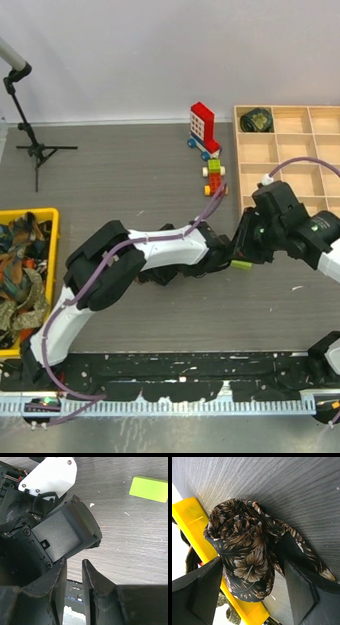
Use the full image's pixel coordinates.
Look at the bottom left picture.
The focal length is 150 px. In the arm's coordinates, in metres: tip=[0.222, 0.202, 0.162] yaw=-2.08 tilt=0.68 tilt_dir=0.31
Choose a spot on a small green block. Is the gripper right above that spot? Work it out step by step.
Small green block: at (151, 488)
Spot straight below the gripper: (117, 522)
Error right in the image: about 0.045 m
Error up in the image: about 0.061 m
Image right, in the arm's axes = (cos(yaw), sin(yaw)) = (cos(-2.08), sin(-2.08)) = (-0.487, -0.873)
Image up, in the arm's axes = (-sin(yaw), cos(yaw)) = (0.873, -0.487)
Move = error right * image right + error up * image up = 0.045 * (-0.487, -0.873) + 0.061 * (0.873, -0.487) = (0.031, -0.069) m
Target = tip + move = (0.222, 0.202) + (0.031, -0.069) = (0.253, 0.133) m
Length of the move = sqrt(0.031^2 + (-0.069)^2) = 0.076 m
Lined up (within 0.02 m)? 0.076 >= 0.02, so no
